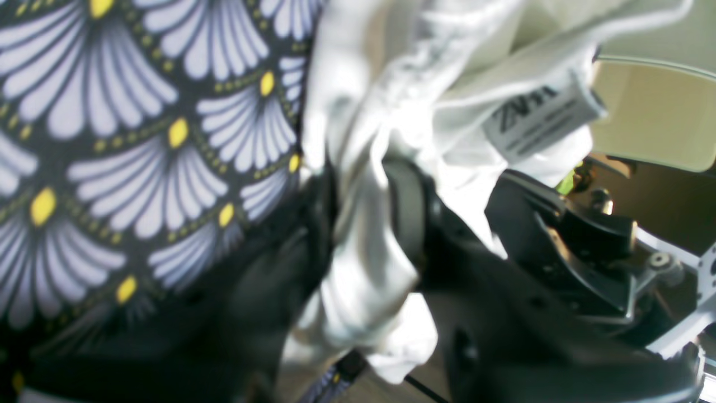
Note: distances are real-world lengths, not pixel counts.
Euclidean distance point (404,221) to point (175,226): 0.059 m
farther item, point (304,181) vs point (175,226): point (304,181)
point (335,32) ↔ point (63,285) distance: 0.083 m
proximity winner point (63,241) vs point (404,221): point (63,241)
point (335,32) camera depth: 0.080 m
point (63,285) depth value: 0.058 m
measured depth of point (102,256): 0.061 m
3D dist point (63,241) to point (304,181): 0.054 m
